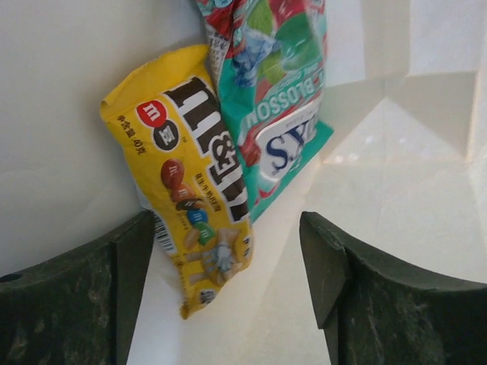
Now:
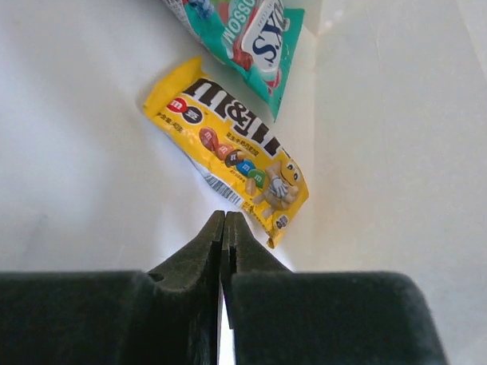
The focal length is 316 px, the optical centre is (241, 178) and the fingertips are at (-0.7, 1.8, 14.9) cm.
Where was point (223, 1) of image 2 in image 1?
[268, 81]
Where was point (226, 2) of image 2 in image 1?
[270, 83]
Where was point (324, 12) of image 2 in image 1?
[342, 146]
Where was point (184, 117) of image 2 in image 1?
[155, 135]
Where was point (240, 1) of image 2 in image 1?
[284, 90]
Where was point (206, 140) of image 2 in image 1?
[168, 175]
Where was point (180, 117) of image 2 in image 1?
[150, 133]
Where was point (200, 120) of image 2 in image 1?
[173, 146]
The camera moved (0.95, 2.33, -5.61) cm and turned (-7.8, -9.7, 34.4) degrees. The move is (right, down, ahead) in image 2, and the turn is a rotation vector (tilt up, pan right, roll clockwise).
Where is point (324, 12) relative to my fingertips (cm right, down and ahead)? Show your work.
In image 1: (342, 146)
Lens distortion: small
Without the rotation = (342, 146) rotated by (7.8, 9.7, -34.4) degrees = (353, 26)
Disparity in x = 353 - 324 = 29 px
Pixels from centre = 353 - 241 = 112 px
Depth = (focal length * move right - pixels from centre * move ahead) / disparity = (316 * 0.95 - 112 * (-5.61)) / 29 = (300.2 - (-628.32)) / 29 = 928.52 / 29 = 32.0 cm
Right of the camera ~ 8.6 cm
Down from the camera ~ -17.0 cm
Offset = (right, down, depth) - fingertips = (8.6, -17.0, 32.0) - (-0.7, 1.8, 14.9) = (9.3, -18.8, 17.1) cm
Would closing now pinch that exact spot? no
